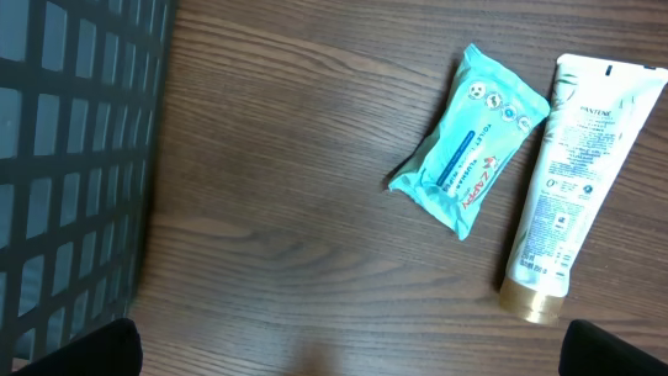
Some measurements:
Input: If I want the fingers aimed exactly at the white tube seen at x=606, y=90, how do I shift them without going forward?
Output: Go 210 mm right and 12 mm up.
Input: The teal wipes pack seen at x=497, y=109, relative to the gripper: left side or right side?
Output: Right, that's it.
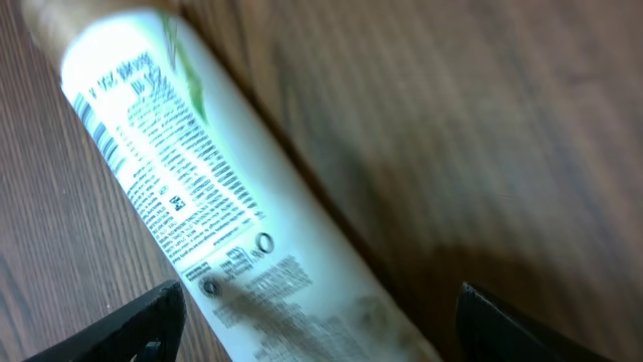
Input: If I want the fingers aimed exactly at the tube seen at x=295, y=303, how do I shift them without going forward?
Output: Go 7 mm left and 2 mm down.
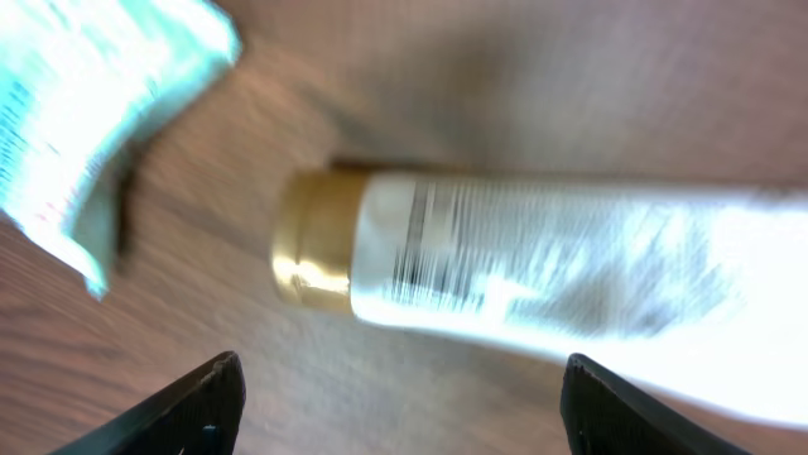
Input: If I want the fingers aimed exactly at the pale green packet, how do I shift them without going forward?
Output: Go 95 mm left and 65 mm up.
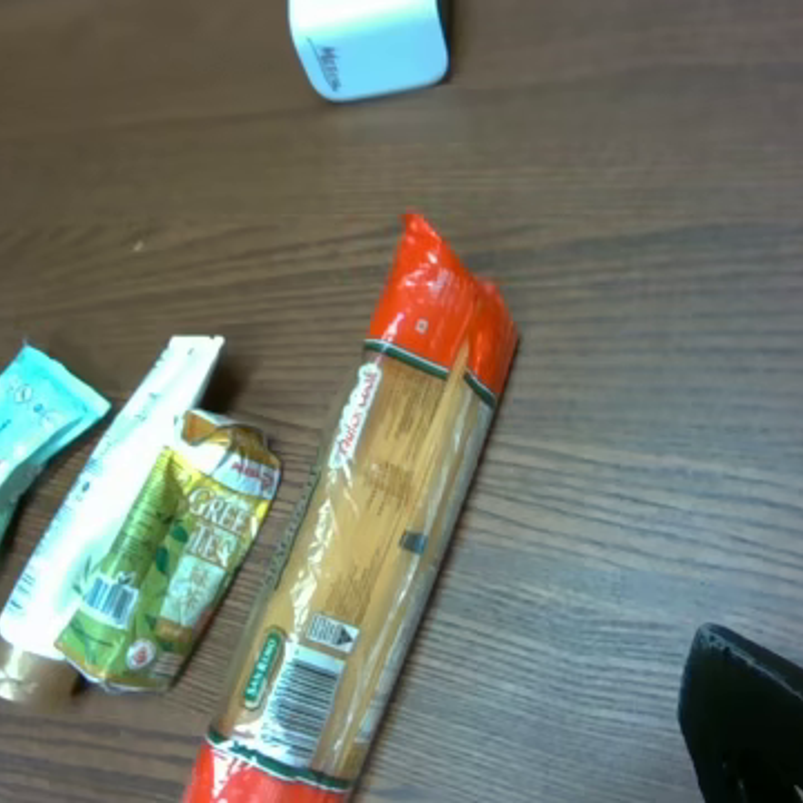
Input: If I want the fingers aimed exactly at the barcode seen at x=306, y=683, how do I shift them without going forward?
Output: Go 10 mm left and 155 mm down.
